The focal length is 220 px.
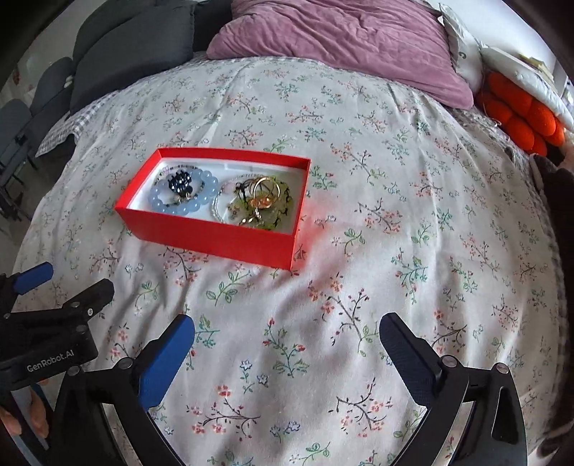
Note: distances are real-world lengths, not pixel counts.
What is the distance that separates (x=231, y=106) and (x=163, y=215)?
0.265 m

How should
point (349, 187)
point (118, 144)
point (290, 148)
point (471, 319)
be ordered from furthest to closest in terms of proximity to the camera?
point (118, 144) > point (290, 148) > point (349, 187) > point (471, 319)

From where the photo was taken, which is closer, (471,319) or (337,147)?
(471,319)

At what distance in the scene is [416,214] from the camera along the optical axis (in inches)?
9.18

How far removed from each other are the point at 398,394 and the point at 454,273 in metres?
0.147

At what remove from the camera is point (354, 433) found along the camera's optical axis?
0.425ft

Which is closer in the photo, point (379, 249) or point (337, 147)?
point (379, 249)

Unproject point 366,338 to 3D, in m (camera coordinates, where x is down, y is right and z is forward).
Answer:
(0.075, 0.068, 0.173)

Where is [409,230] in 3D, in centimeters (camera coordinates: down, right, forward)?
(-2.5, 13.7, 22.1)

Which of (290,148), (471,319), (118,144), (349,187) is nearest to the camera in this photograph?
(471,319)

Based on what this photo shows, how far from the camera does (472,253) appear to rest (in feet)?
0.693

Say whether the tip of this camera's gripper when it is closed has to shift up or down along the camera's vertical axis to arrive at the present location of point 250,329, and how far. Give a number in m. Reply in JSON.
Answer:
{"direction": "down", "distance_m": 0.029}

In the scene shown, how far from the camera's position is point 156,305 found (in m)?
0.181

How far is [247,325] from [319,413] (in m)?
0.097

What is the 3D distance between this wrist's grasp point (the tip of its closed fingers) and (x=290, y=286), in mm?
64

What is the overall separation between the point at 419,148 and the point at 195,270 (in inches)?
14.58

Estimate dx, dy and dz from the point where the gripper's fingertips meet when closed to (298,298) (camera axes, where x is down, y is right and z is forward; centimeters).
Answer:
(0.3, 0.8, 5.9)

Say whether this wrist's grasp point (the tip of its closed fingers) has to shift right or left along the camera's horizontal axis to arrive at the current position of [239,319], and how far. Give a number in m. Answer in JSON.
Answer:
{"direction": "left", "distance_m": 0.043}

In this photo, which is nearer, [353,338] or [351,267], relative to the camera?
[353,338]

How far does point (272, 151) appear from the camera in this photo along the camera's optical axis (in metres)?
0.274

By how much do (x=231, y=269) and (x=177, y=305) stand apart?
63 mm

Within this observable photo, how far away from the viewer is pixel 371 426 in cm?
13.2

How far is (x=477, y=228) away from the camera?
0.229 m

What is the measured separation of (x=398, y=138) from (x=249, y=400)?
0.402m

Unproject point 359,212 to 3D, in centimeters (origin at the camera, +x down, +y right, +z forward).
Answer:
(-4.5, 7.9, 23.4)

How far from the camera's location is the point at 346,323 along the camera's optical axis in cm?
17.9

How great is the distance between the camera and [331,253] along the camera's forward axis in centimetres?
20.6
